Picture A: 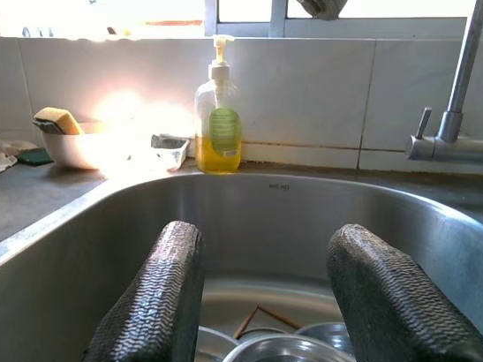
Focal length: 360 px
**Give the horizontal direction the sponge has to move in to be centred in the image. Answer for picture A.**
right

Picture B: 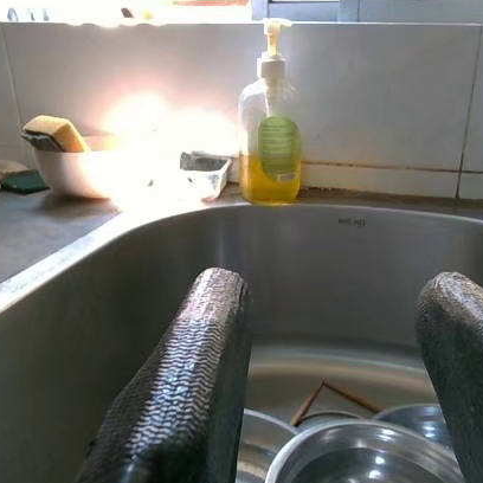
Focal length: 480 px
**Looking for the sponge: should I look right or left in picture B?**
left

